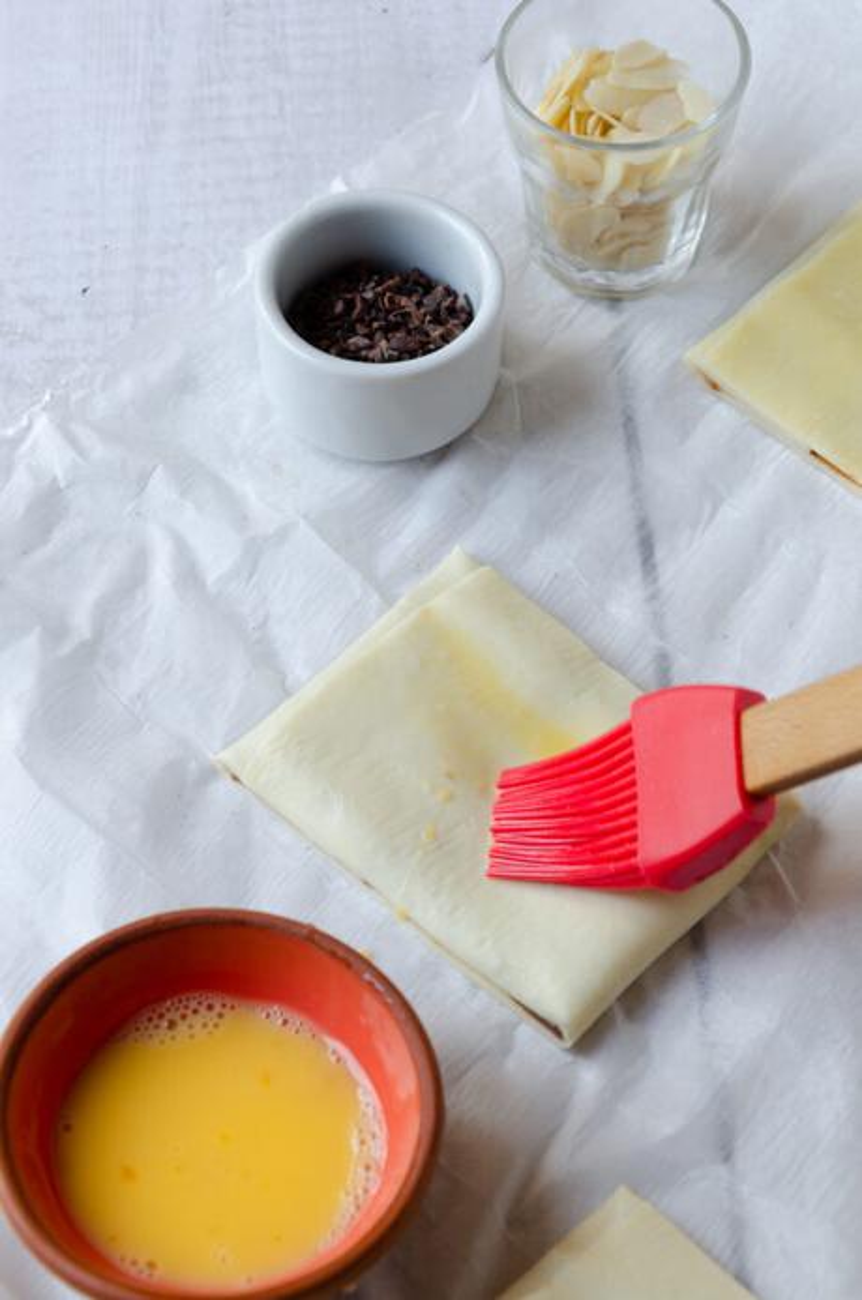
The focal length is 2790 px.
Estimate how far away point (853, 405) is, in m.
0.716
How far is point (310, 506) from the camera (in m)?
0.710
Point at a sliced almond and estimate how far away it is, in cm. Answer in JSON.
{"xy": [649, 75], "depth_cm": 72.5}
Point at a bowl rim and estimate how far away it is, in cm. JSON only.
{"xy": [400, 212], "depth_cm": 72.0}
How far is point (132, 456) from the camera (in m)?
0.714
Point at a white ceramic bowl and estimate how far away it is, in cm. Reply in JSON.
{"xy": [390, 386], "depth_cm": 69.1}
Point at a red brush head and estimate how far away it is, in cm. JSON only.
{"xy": [634, 798], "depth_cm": 62.9}
